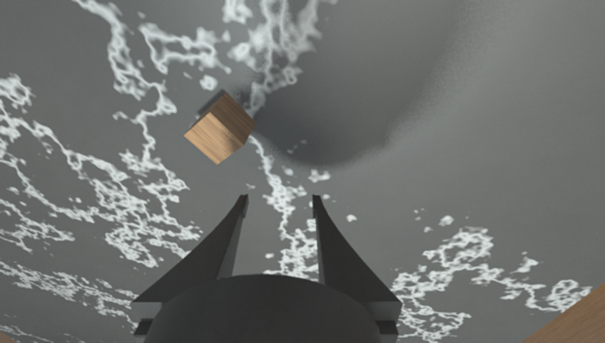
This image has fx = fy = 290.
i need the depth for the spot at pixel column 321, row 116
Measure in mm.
215

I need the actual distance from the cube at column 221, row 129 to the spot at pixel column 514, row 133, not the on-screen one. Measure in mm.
201

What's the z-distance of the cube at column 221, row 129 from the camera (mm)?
197

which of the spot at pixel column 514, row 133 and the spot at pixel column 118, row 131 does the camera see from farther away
spot at pixel column 118, row 131

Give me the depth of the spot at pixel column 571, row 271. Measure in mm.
280

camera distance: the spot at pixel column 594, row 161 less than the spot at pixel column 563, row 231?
Yep.

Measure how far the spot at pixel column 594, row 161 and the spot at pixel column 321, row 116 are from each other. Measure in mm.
195

